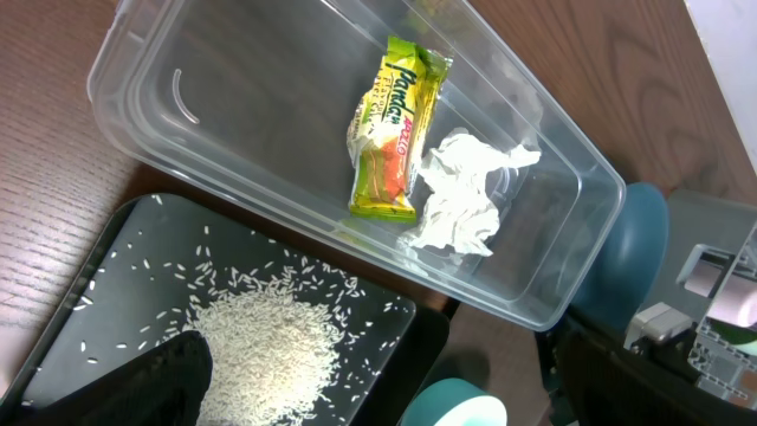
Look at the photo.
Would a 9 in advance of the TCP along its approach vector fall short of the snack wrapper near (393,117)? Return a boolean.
false

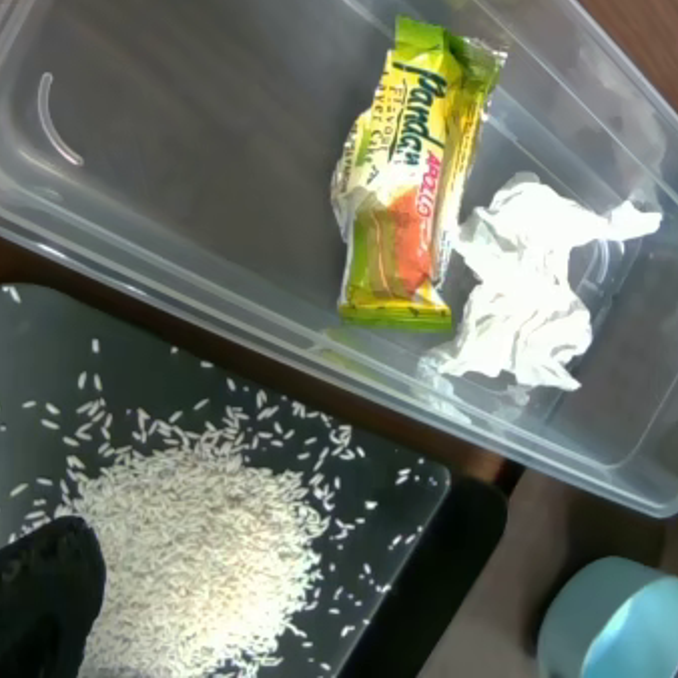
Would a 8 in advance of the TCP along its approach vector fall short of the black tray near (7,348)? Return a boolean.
false

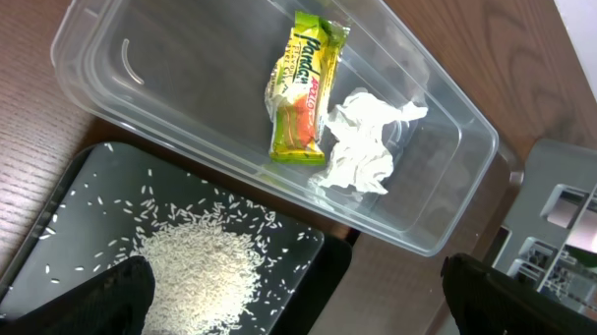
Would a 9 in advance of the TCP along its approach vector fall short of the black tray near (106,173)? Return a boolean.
false

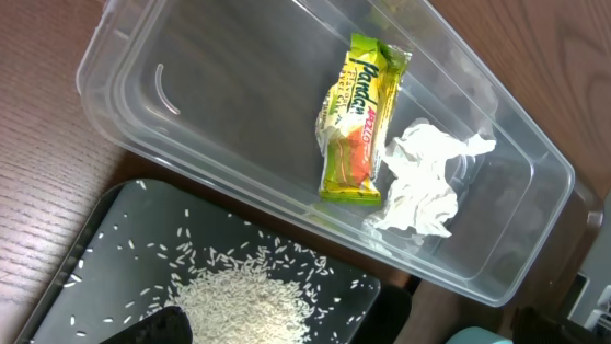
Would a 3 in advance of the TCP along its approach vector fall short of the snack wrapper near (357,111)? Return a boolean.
true

